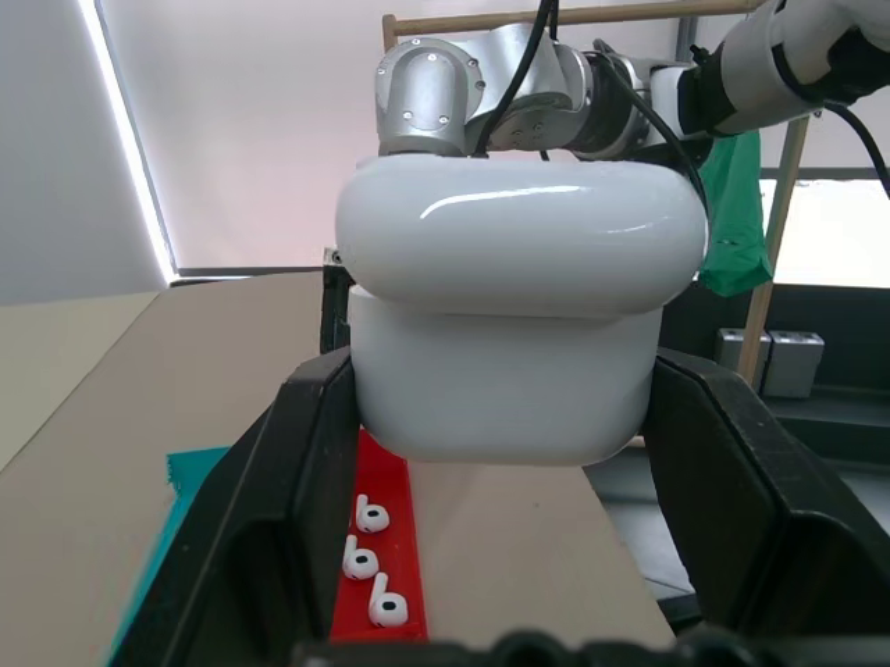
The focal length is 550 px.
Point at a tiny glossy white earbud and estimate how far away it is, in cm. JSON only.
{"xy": [387, 607], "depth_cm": 24.2}
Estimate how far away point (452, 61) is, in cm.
29.3
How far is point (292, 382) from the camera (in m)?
0.083
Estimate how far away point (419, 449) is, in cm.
9.4
